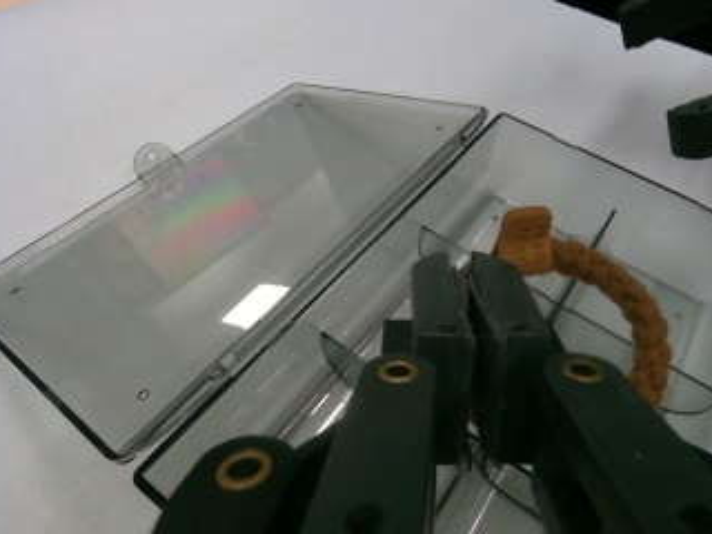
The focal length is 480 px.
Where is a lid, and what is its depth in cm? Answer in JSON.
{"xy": [139, 305], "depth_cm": 18.3}
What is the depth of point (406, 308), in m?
0.19
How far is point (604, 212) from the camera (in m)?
0.21
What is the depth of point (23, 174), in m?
0.22
